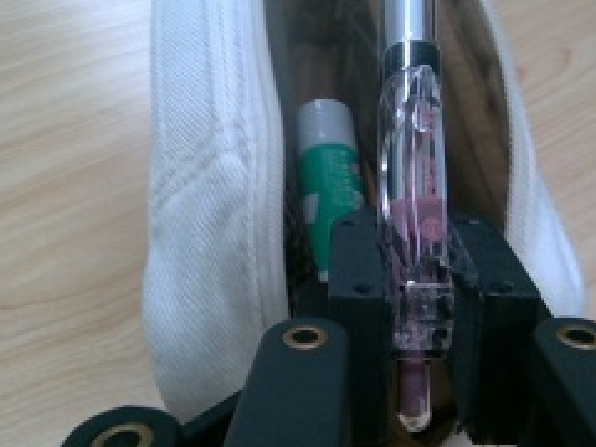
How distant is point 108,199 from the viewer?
233 mm

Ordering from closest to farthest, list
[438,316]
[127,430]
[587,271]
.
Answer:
[127,430] < [438,316] < [587,271]

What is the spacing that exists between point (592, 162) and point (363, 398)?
0.679 feet

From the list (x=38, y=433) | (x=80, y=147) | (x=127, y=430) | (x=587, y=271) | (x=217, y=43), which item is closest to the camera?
(x=127, y=430)

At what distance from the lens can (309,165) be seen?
0.215 metres

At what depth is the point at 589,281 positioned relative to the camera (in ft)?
0.658

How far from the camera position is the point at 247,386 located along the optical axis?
0.216 feet

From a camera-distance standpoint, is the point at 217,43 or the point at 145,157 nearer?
the point at 217,43

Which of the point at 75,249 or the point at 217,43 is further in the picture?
the point at 75,249

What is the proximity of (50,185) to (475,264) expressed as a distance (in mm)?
205

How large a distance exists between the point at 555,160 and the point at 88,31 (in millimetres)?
245

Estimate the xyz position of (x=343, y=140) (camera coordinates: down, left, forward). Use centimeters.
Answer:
(-3.4, -1.9, 22.0)

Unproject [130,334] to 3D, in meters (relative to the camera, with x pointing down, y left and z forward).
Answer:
(0.040, 0.059, 0.197)

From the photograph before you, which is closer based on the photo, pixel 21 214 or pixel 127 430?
pixel 127 430

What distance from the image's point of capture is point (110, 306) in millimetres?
204

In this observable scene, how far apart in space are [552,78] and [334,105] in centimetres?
12.5

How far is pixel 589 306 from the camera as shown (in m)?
0.194

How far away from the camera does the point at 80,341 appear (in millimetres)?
197

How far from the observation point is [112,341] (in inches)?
7.72

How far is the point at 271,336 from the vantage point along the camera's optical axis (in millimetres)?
75

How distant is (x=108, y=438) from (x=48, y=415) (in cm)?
13.9

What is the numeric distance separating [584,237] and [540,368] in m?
0.168

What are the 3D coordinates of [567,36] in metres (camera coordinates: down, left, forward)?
(-0.104, -0.150, 0.289)
